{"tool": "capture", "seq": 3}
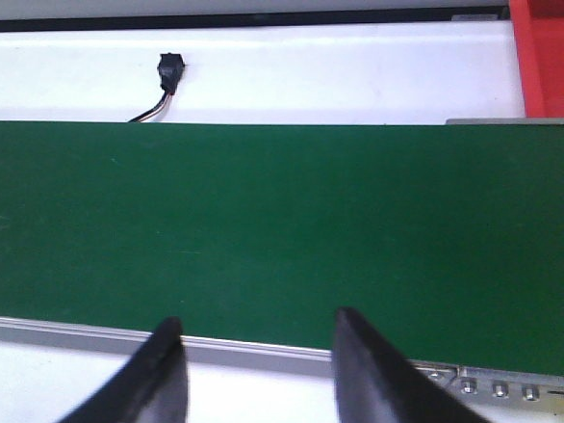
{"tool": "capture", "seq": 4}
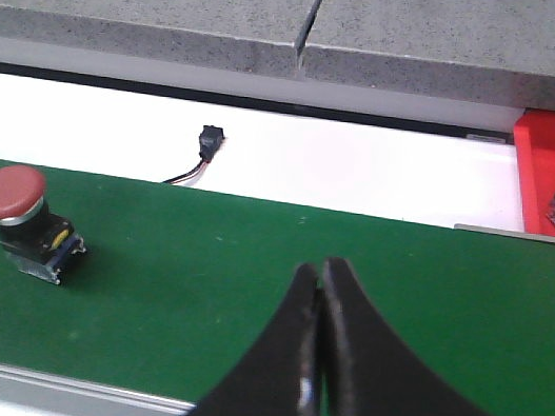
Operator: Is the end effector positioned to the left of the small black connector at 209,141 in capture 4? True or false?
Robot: False.
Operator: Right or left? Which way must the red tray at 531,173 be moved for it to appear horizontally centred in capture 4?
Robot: left
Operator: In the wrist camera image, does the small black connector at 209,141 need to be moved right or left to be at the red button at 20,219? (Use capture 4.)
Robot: left
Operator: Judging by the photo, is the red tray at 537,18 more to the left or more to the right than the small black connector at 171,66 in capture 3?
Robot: right
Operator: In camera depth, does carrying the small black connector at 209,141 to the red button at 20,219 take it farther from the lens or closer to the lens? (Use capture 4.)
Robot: closer
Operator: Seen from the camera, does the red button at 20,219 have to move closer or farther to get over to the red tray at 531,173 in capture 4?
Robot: farther
